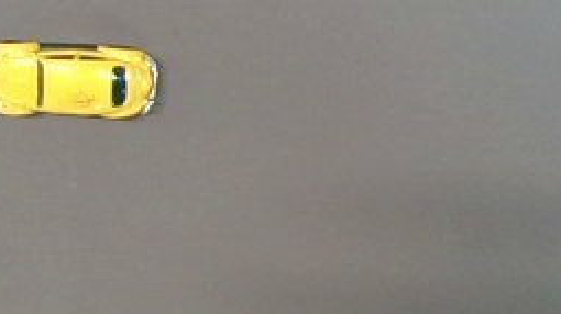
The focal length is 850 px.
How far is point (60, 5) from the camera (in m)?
0.56
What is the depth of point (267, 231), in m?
0.59
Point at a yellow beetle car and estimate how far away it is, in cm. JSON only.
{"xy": [34, 77], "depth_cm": 53.6}
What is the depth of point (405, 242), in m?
0.59
